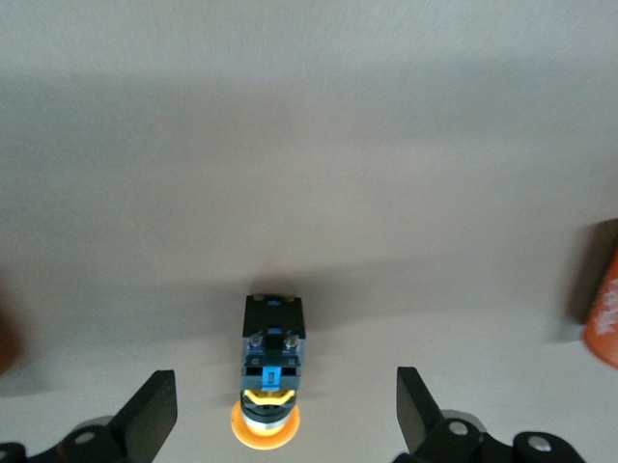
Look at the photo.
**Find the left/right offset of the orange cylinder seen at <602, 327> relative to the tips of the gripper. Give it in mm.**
right by 174 mm

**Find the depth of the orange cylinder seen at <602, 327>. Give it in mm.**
approximately 209 mm

